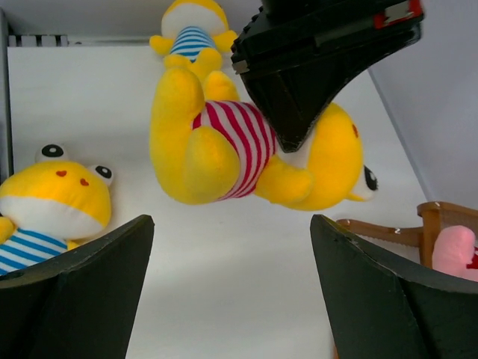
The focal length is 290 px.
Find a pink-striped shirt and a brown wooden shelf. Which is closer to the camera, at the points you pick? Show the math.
Pink-striped shirt: pixel (254, 142), depth ≈ 20.1 cm
Brown wooden shelf: pixel (384, 229), depth ≈ 48.3 cm
Compare the depths: 20.1 < 48.3
Answer: pink-striped shirt
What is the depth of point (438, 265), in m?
0.32
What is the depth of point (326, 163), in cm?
21.2
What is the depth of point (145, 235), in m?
0.14
